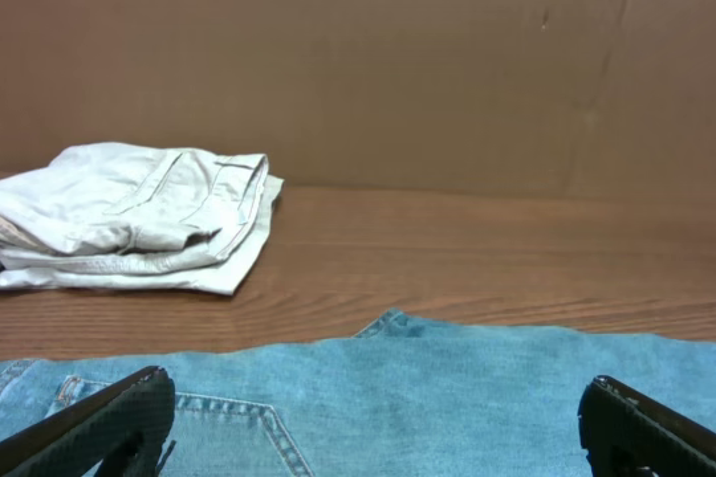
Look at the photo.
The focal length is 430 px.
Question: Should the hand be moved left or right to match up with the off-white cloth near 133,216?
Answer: I'm going with left.

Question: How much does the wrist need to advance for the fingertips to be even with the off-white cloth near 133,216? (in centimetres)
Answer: Approximately 31.4 cm.

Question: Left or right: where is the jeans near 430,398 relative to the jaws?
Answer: Right, that's it.

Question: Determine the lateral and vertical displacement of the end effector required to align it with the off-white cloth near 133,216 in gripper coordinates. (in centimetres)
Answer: Shift 24.1 cm left and 9.1 cm down.

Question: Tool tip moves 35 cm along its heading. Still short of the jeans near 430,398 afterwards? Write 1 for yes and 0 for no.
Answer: 0

